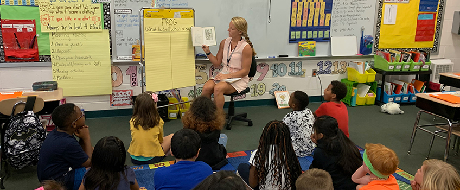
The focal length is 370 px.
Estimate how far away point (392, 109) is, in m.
5.246
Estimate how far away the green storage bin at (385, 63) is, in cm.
563.3
